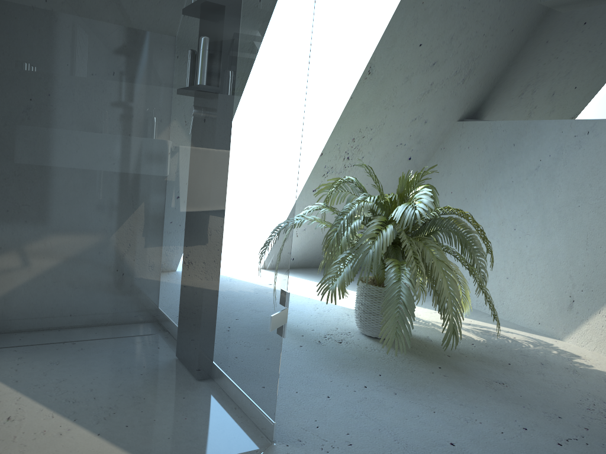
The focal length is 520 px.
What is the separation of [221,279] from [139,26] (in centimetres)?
56

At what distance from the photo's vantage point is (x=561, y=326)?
2942mm

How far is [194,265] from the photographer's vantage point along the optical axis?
42.2 inches

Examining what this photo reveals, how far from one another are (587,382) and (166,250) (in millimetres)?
2137

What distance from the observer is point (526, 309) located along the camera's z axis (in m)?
3.13

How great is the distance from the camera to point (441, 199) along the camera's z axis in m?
3.73

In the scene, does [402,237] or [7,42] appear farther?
[402,237]

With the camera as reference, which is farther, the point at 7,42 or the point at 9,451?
the point at 9,451

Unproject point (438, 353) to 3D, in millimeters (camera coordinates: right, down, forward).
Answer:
(649, 609, 2517)

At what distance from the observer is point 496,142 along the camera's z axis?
3339 mm

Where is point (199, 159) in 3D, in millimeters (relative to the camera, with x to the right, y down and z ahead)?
(-204, -134, 1035)

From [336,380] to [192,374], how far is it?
1079mm

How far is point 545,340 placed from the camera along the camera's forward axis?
2.90 m

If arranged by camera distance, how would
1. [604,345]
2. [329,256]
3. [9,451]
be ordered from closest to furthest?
[9,451] < [329,256] < [604,345]

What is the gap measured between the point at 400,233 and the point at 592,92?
1504 millimetres

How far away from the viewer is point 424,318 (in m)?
3.11

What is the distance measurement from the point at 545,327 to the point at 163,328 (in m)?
2.65

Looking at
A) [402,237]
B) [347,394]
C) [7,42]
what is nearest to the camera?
[7,42]

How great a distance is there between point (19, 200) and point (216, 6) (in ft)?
1.81

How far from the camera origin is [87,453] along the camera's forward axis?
86 cm

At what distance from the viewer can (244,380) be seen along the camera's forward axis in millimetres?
1351

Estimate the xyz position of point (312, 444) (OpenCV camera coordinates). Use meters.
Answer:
(0.03, 0.66, 1.60)
